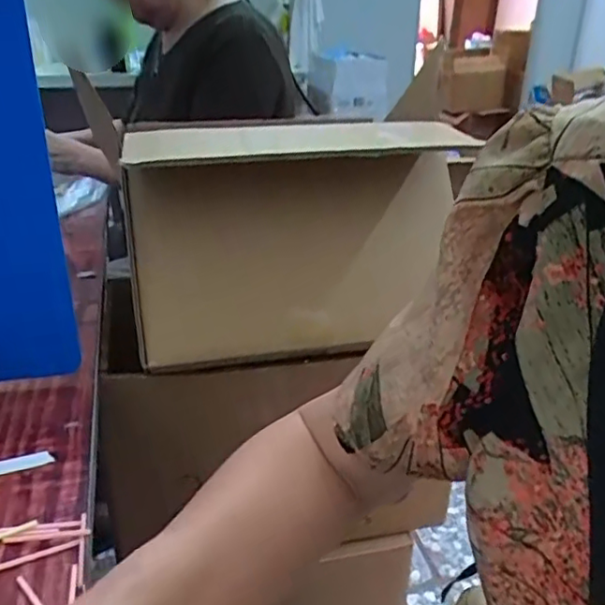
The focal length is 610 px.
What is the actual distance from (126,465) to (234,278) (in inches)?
9.60

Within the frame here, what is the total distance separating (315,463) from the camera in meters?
0.343

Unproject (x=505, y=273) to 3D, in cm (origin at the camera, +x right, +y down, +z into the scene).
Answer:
(8.6, -1.2, 25.7)

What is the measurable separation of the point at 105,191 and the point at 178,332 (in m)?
0.605

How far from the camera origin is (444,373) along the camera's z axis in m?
0.276

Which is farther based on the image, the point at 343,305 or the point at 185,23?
the point at 185,23

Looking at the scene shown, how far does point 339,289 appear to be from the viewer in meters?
0.685

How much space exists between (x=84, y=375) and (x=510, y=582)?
19.55 inches

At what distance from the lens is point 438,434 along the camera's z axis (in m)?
0.290

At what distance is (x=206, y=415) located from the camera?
710 millimetres

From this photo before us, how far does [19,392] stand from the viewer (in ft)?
2.040

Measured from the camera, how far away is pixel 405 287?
27.58 inches

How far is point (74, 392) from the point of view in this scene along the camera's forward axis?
62.8 centimetres

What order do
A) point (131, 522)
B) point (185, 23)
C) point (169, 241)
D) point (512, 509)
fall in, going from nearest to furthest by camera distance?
1. point (512, 509)
2. point (169, 241)
3. point (131, 522)
4. point (185, 23)

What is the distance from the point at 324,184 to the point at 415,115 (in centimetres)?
17.0

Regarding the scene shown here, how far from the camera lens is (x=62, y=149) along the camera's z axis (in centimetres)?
96.3

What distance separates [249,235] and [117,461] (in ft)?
0.957

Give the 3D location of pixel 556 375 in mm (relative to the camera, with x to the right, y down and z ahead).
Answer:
(101, 29, 240)

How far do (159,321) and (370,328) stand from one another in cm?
23.6

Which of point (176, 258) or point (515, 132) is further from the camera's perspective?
point (176, 258)

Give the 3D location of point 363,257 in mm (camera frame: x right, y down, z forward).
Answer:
(69, -51, 683)

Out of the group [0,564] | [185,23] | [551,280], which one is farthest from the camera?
[185,23]

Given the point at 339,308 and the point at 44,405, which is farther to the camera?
the point at 339,308
